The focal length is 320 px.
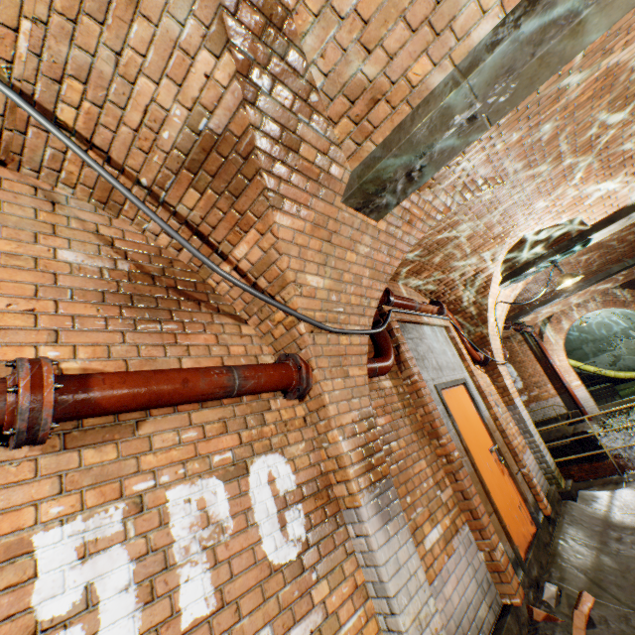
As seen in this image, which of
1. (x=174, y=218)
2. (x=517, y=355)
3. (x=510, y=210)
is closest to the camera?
(x=174, y=218)

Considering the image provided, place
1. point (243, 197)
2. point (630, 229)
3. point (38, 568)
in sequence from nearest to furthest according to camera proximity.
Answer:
point (38, 568)
point (243, 197)
point (630, 229)

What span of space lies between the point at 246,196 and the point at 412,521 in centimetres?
304

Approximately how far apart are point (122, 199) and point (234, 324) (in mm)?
1165

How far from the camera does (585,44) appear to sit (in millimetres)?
1966

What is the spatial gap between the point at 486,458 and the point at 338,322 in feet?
11.0

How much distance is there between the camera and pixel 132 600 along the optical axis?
1389mm

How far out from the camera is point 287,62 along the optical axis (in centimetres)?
176

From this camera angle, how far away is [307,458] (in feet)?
7.89

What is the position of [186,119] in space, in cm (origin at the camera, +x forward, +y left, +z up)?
(182, 75, 113)

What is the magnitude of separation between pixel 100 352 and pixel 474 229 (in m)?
4.91

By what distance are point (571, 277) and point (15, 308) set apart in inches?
283

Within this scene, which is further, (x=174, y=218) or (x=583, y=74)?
(x=583, y=74)

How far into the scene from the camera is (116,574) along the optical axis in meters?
1.39

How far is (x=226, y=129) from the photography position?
184 cm

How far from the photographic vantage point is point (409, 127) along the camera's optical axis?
7.07 feet

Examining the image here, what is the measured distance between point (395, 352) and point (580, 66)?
3096 millimetres

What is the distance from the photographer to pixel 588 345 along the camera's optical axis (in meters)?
20.3

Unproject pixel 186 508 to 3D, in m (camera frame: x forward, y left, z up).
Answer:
(1.70, 0.70, -1.02)

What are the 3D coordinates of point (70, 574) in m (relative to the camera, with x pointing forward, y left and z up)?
(1.30, 1.01, -1.06)

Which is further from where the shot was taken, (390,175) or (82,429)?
(390,175)

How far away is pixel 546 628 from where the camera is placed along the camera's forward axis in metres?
3.04
